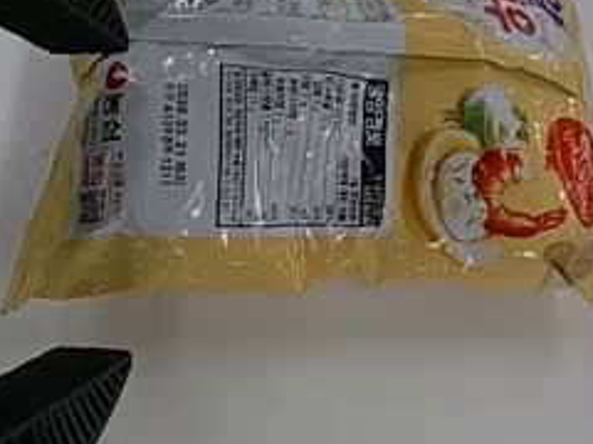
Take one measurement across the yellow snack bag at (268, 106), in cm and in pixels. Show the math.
True size ≈ 20.6 cm
Endpoints: (78, 105), (592, 108)
Apparent size = √((592 − 78)² + (108 − 105)²) = 514 px
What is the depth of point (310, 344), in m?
0.217
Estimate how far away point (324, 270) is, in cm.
19.4
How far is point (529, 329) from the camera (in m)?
0.245
